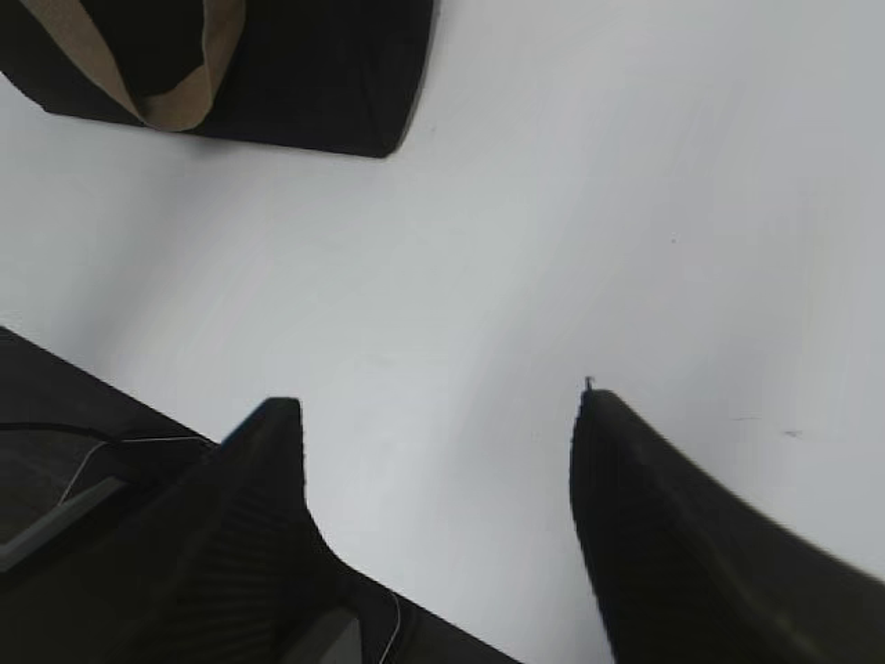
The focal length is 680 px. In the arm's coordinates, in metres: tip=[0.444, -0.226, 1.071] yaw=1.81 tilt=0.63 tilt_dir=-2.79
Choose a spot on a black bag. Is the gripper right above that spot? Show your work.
Black bag: at (321, 75)
Where the gripper would land: (467, 445)
Gap right in the picture ≈ -0.075 m
Gap up in the picture ≈ 0.196 m
Picture right, in the arm's axes = (cos(yaw), sin(yaw)) = (cos(1.81), sin(1.81)) = (-0.237, 0.972)
Picture up, in the arm's axes = (-sin(yaw), cos(yaw)) = (-0.972, -0.237)
Move = gap right × picture right + gap up × picture up = -0.075 × (-0.237, 0.972) + 0.196 × (-0.972, -0.237) = (-0.173, -0.119) m
New position = tip + move = (0.444, -0.226) + (-0.173, -0.119) = (0.271, -0.345) m
Length of the move = √((-0.173)² + (-0.119)²) = 0.210 m
Lined up (within 0.02 m)? 0.210 ≥ 0.02, so no
